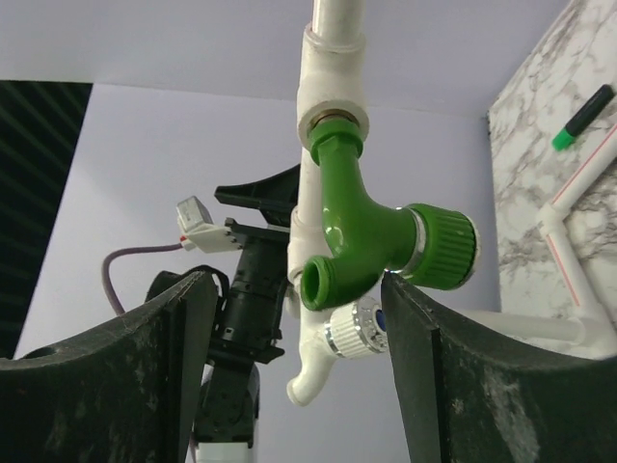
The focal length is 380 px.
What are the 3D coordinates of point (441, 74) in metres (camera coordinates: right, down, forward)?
(0.272, -0.334, 0.787)

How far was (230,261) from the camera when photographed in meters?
0.762

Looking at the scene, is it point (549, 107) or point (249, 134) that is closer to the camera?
point (549, 107)

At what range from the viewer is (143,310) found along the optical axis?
10.5cm

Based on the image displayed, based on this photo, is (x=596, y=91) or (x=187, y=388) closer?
(x=187, y=388)

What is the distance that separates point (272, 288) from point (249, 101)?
2.102 feet

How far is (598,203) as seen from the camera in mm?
494

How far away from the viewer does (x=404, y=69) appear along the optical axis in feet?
2.571

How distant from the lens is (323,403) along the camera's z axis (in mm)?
697

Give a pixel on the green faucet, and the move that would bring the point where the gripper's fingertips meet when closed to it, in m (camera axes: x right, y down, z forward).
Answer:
[361,227], offset (0.026, -0.022, 0.002)

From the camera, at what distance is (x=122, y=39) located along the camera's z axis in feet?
2.440

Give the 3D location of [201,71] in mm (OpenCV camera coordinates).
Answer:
(-242, -356, 824)

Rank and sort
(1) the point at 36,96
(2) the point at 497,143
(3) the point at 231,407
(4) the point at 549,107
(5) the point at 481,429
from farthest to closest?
(1) the point at 36,96 > (2) the point at 497,143 > (4) the point at 549,107 > (3) the point at 231,407 > (5) the point at 481,429

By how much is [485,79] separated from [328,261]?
0.809m

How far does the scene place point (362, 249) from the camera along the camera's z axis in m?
0.147

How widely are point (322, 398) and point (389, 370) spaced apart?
13.9 cm

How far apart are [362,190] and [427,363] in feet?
0.287

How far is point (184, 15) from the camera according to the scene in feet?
2.241
